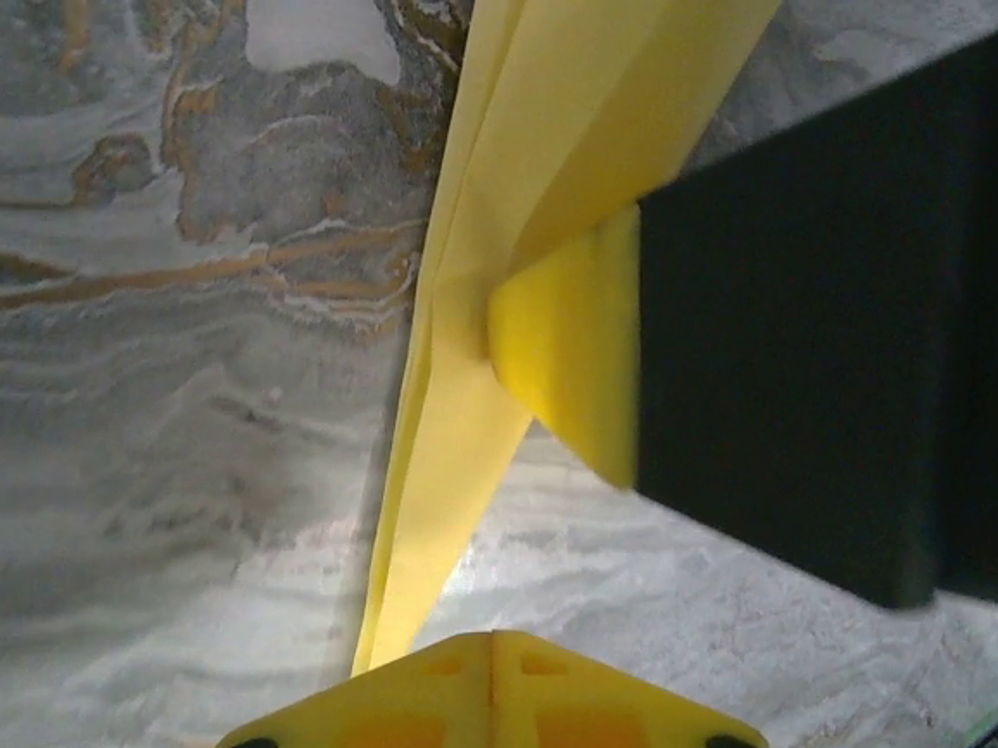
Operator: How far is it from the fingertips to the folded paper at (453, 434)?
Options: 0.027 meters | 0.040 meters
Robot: 0.040 meters
